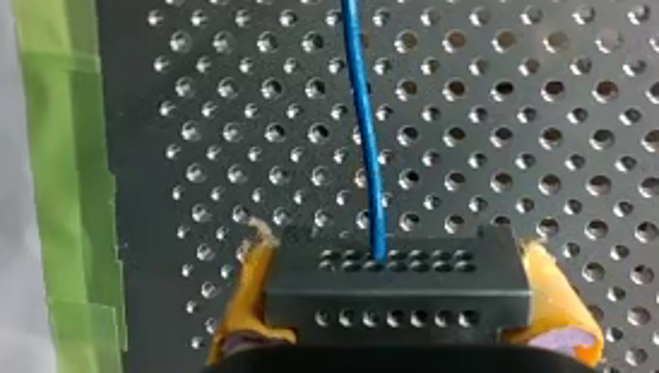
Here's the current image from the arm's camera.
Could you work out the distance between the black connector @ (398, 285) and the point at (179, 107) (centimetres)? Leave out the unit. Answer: 23.9
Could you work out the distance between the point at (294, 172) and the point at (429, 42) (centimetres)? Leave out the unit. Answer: 8.5
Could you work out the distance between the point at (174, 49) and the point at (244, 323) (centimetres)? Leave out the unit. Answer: 23.0
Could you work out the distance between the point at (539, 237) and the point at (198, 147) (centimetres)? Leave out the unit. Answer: 15.8
